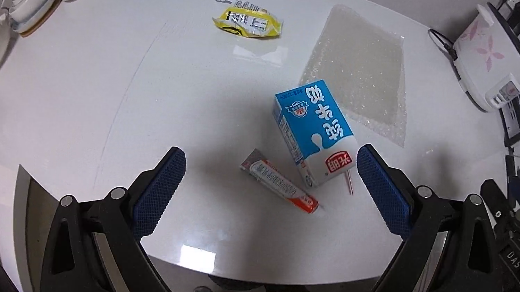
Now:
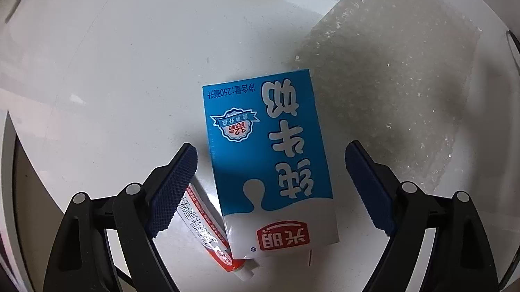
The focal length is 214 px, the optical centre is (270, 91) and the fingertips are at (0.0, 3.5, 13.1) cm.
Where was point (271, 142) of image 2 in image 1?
[317, 114]
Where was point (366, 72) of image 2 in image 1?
[342, 80]
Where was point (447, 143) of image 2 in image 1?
[401, 107]
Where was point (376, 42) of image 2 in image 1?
[342, 62]
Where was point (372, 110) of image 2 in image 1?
[351, 98]
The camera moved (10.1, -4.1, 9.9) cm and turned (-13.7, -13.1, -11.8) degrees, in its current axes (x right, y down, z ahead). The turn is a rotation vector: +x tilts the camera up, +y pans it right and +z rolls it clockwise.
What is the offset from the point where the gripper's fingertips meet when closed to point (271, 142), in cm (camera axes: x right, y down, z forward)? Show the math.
Same point in image 1: (317, 114)
Lens distortion: small
Corrected for the turn = (317, 114) rotated by (13.7, 13.1, 11.8) degrees = (371, 78)
Disparity in x = 371 - 271 = 100 px
Pixels from centre = 371 - 270 = 101 px
Depth = (focal length * move right - pixels from centre * move ahead) / disparity = (214 * 10.1 - 101 * 9.9) / 100 = (2161.4 - 999.9) / 100 = 1161.5 / 100 = 11.6 cm
Right of the camera = (x - centre x) * depth / focal length = (271 - 270) * 11.6 / 214 = 0.1 cm
Down from the camera = (y - centre y) * depth / focal length = (142 - 91) * 11.6 / 214 = 2.8 cm
Offset = (right, down, depth) - fingertips = (0.1, 2.8, 11.6) - (0.0, 3.5, 13.1) = (0.1, -0.7, -1.5) cm
Would closing now pinch that exact spot? maybe
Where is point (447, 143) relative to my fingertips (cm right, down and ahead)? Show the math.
Same point in image 1: (401, 107)
Lens distortion: too large to triangulate
Depth by eye: about 15.3 cm
Right of the camera: about 17.6 cm
Down from the camera: about 5.1 cm
Offset = (right, down, depth) - fingertips = (17.6, 5.1, 15.3) - (0.0, 3.5, 13.1) = (17.6, 1.6, 2.2) cm
Would closing now pinch that exact spot? no
